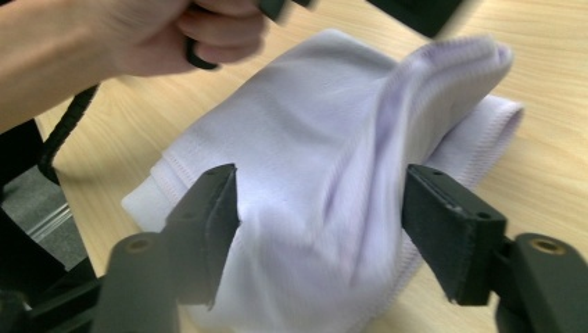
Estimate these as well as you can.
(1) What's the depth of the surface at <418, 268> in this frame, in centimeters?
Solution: Seen from the camera, the surface at <418, 268> lies at a depth of 15.3 cm.
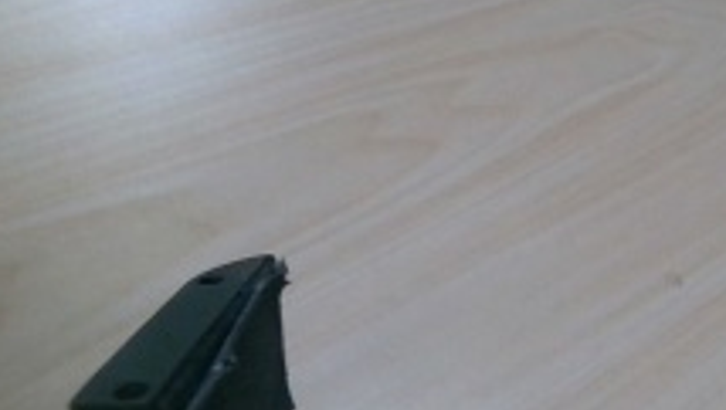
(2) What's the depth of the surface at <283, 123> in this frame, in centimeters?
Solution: Seen from the camera, the surface at <283, 123> lies at a depth of 25.9 cm.
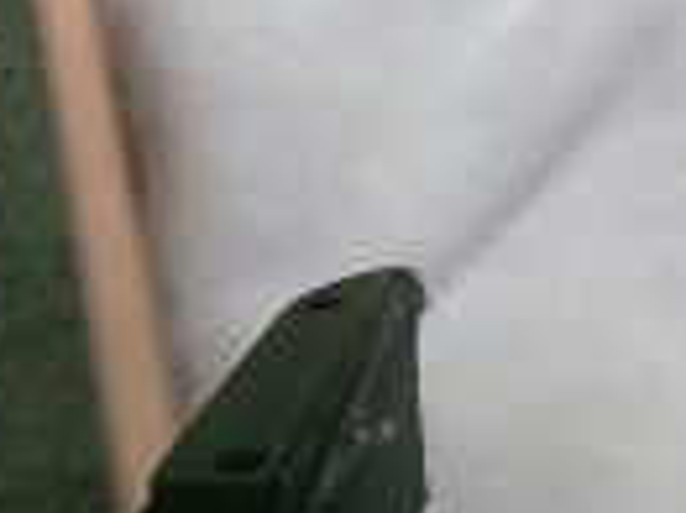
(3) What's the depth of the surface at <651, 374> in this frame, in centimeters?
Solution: Seen from the camera, the surface at <651, 374> lies at a depth of 19.0 cm.
